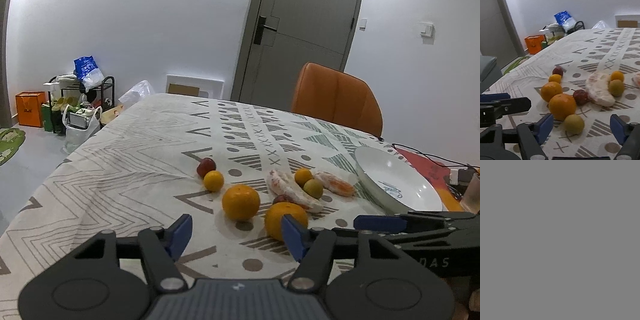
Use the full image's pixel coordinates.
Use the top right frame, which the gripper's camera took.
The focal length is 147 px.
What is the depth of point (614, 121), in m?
0.11
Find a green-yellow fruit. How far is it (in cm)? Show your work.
Pixel: (574, 124)
Endpoints: (563, 125), (584, 123)
Size in the image = √((584 − 563)² + (125 − 123)²) = 21 px
Physical size ≈ 2.8 cm
Depth = focal length × physical size / size in the image = 147 × 2.8 / 21 = 19.6 cm
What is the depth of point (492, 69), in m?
1.39
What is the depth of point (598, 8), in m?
1.68
